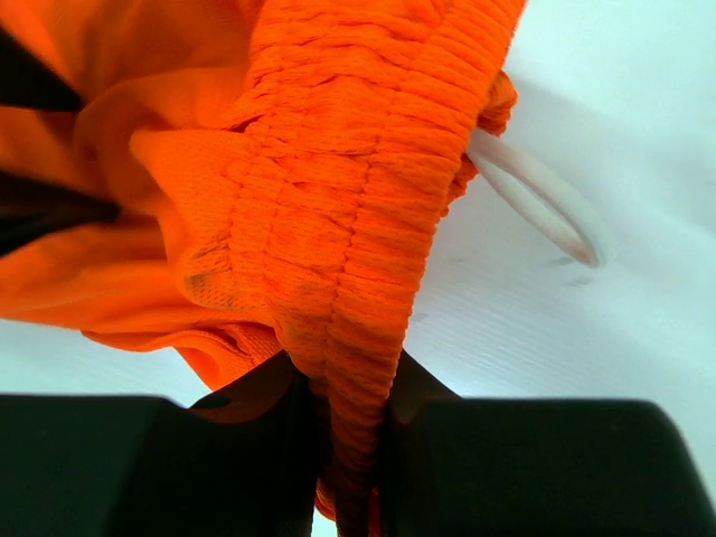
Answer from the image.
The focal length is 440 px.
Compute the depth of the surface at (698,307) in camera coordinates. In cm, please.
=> Roughly 22.7 cm from the viewpoint.
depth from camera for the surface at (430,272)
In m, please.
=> 0.234 m.
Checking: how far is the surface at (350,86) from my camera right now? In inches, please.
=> Roughly 3.5 in from the viewpoint.
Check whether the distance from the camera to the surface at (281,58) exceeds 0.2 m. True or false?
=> False.
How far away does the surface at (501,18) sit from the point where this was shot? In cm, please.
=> The camera is 8.5 cm from the surface at (501,18).
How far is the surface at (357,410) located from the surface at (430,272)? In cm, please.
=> Straight line: 15.3 cm.
